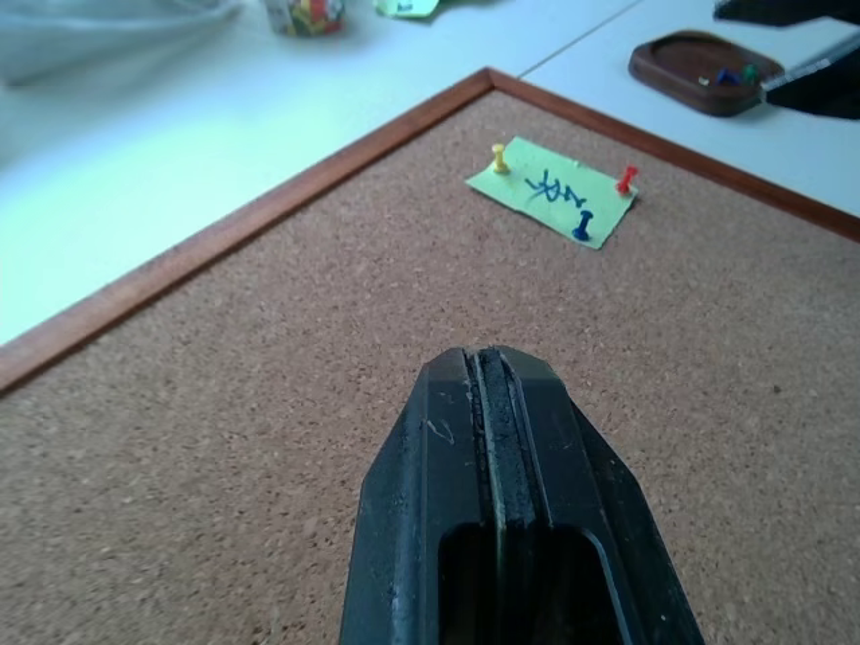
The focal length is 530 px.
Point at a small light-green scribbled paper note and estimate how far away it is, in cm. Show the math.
Location: (530, 191)
Opposite edges: (505, 162), (618, 221)
Size in the image = sqrt((618 - 505)^2 + (221 - 162)^2) = 127 px
True size ≈ 6.5 cm
Distance = focal length * true size / size in the image = 530 * 6.5 / 127 = 27.1 cm
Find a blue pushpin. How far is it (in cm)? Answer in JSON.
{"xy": [581, 234], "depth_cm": 23.8}
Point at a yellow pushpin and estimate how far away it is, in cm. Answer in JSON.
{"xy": [500, 167], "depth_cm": 26.5}
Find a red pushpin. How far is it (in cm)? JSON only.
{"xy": [632, 171], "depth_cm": 25.9}
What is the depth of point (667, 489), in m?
0.17
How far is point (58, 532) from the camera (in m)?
0.15
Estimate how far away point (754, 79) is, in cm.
30.6
